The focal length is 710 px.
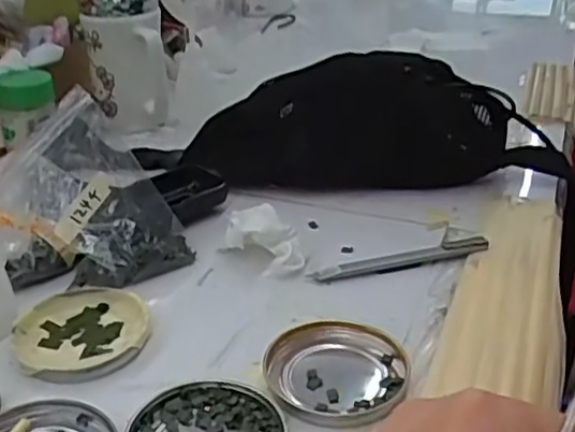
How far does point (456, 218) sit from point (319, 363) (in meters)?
0.208

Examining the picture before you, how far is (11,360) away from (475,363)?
26.9cm

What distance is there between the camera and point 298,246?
1.642ft

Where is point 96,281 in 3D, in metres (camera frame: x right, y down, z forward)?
(-0.129, 0.044, 0.472)

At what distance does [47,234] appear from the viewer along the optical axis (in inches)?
18.81

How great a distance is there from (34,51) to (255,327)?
0.395 meters

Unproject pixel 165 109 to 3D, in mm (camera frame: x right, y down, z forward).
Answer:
(-123, -107, 714)

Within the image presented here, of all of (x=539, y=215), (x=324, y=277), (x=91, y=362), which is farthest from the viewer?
(x=539, y=215)

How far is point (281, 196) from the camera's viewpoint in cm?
59.7

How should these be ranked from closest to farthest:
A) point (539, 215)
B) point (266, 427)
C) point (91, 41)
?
point (266, 427) < point (539, 215) < point (91, 41)

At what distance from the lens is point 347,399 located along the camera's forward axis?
0.381 metres

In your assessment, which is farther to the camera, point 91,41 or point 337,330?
point 91,41

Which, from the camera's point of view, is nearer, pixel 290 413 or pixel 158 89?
pixel 290 413

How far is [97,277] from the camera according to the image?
47.1 centimetres

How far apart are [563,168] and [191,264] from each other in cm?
32.9

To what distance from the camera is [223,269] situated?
49.8 cm

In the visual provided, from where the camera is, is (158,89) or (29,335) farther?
(158,89)

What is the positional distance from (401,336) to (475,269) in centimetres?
8.4

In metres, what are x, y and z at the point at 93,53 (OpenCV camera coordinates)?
(-0.189, -0.158, 0.689)

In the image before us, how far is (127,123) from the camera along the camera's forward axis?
2.339ft

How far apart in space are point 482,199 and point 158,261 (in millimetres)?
268

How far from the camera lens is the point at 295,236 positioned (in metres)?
0.506

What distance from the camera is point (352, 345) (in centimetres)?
42.3
